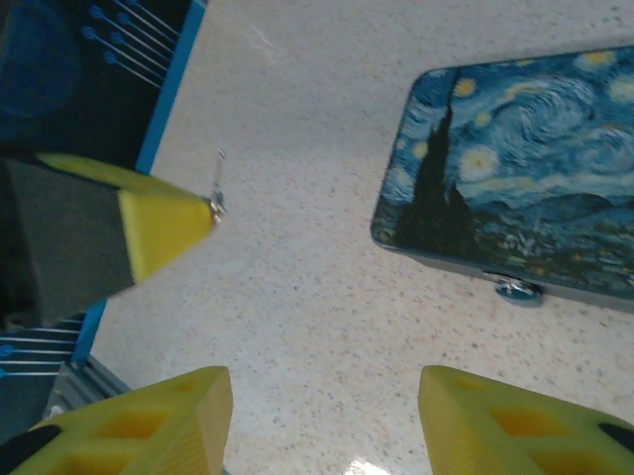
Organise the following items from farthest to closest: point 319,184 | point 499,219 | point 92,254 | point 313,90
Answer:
point 313,90 → point 319,184 → point 499,219 → point 92,254

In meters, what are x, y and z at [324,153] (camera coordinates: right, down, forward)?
(0.006, -0.093, 0.412)

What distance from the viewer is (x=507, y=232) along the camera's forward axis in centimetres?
20.9

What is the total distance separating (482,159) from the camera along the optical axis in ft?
0.748

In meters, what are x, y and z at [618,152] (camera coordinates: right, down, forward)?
(0.147, -0.043, 0.187)

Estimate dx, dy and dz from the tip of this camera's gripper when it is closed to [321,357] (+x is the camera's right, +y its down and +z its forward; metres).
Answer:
(0.001, 0.070, 0.255)

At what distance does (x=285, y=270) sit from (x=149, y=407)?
13.02 inches

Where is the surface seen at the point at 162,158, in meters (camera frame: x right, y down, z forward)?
(-0.253, -0.134, 0.628)

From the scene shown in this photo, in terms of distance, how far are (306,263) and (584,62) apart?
266 mm

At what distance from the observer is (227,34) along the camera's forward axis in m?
0.607

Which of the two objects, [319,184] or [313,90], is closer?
[319,184]

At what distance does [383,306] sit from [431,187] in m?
0.121

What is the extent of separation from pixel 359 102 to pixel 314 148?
67 millimetres

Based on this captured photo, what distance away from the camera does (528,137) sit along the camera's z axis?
21.5 centimetres

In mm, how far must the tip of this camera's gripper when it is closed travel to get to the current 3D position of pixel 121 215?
90

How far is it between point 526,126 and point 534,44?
0.450 ft

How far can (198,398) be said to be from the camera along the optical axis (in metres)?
0.074

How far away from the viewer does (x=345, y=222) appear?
0.372 meters

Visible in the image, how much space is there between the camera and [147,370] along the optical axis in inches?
19.82

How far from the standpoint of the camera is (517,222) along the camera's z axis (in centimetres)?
20.7

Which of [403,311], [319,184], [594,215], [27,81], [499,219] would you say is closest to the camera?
[594,215]

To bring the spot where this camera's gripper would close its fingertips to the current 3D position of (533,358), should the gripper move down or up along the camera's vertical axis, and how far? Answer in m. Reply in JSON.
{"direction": "down", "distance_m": 0.042}

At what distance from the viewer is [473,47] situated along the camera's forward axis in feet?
1.106

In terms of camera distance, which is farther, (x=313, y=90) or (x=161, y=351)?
(x=161, y=351)

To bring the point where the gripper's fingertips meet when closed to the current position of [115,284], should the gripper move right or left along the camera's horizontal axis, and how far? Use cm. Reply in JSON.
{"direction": "left", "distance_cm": 7.4}

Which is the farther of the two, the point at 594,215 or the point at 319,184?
the point at 319,184

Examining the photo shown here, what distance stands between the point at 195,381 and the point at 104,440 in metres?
0.022
